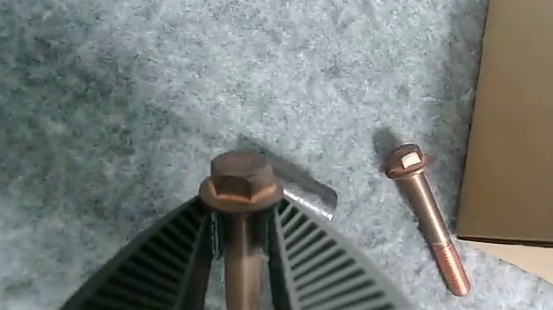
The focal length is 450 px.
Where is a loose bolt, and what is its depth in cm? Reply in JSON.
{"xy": [428, 218], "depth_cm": 20.4}
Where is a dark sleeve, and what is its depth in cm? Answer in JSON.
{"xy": [308, 193], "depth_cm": 17.5}
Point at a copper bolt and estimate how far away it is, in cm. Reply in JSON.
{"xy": [236, 191], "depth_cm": 10.7}
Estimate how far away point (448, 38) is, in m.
0.248
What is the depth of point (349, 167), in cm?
20.2
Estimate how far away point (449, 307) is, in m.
0.214
